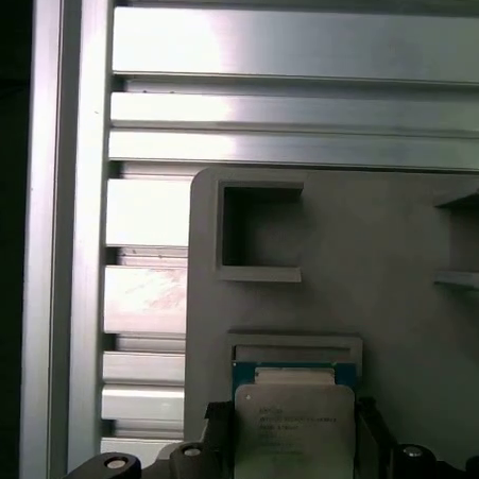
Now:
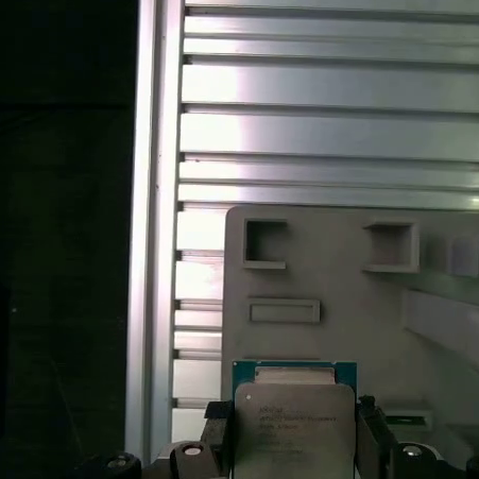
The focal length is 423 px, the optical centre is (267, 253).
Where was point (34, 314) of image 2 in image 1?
[2, 323]
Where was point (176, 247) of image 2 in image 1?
[106, 242]
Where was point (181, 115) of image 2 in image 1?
[114, 10]
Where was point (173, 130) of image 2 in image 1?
[101, 35]
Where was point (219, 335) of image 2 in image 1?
[180, 395]
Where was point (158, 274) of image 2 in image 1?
[74, 289]
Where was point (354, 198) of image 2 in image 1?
[416, 154]
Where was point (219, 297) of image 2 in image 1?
[180, 330]
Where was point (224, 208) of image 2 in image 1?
[189, 174]
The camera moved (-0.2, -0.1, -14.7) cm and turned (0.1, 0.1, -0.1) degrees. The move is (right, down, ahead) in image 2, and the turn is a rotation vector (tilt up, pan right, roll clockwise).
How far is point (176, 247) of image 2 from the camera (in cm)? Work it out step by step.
Same point in image 1: (106, 242)
Lens distortion: small
With the camera's turn undone = (106, 242) rotated by (-0.1, -0.1, 0.1) degrees = (105, 242)
Disparity in x = 105 - 176 = -71 px
Pixels from centre = 105 - 267 = -162 px
Depth = (focal length * move right - pixels from centre * move ahead) / disparity = (423 * (-0.2) - (-162) * (-14.7)) / (-71) = (-84.6 - 2381.4) / (-71) = -2466 / (-71) = 34.7 cm
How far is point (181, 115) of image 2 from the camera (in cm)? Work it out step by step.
Same point in image 1: (114, 10)
Lens distortion: small
With the camera's turn undone = (114, 10) rotated by (-0.1, -0.1, 0.1) degrees = (114, 11)
Disparity in y = 11 - 115 = -104 px
Pixels from centre = 11 - 253 = -242 px
Depth = (focal length * move down - pixels from centre * move ahead) / disparity = (423 * (-0.1) - (-242) * (-14.7)) / (-104) = (-42.3 - 3557.4) / (-104) = -3599.7 / (-104) = 34.6 cm
